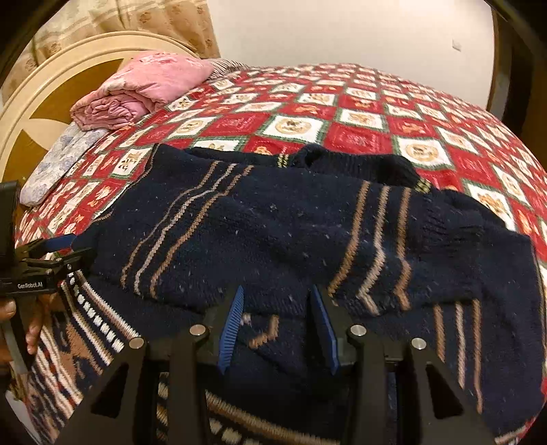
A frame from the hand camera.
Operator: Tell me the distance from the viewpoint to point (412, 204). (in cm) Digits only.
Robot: 13.2
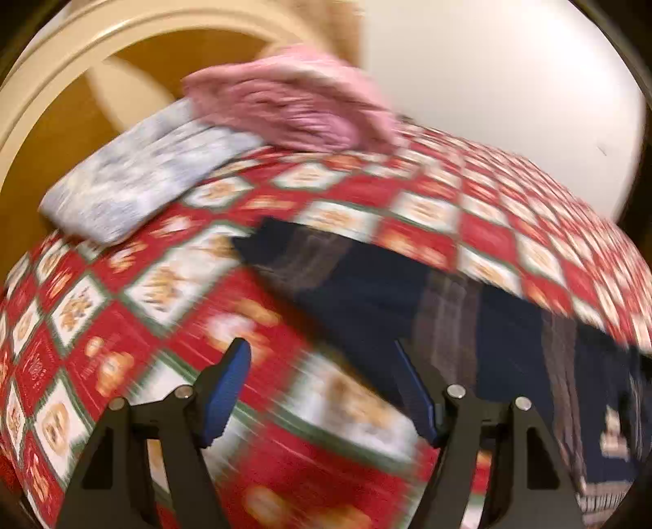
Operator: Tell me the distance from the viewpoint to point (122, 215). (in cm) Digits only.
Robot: 23.1
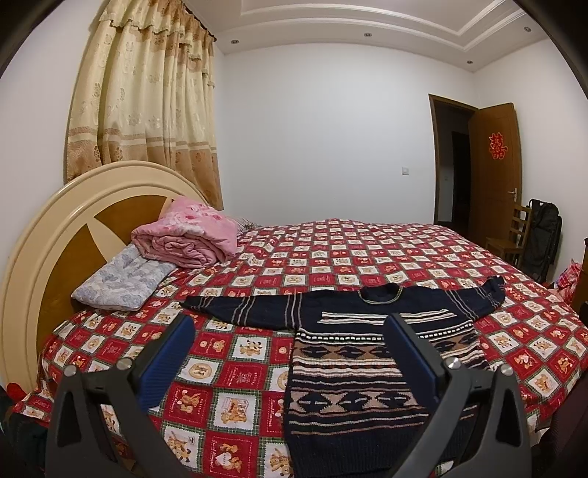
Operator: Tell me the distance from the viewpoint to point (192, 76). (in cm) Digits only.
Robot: 128.3
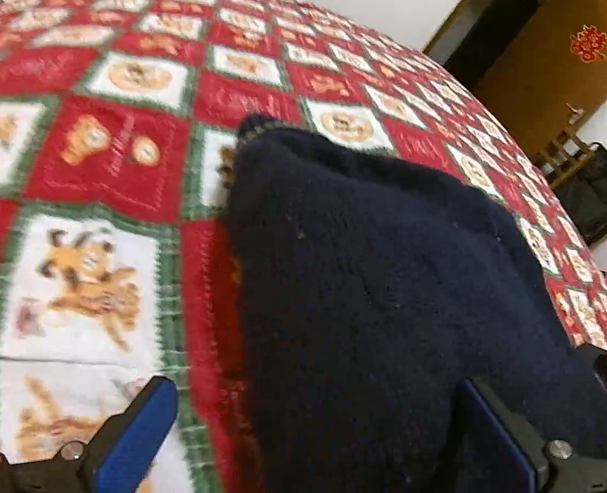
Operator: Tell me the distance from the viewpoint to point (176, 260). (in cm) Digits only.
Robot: 15.1
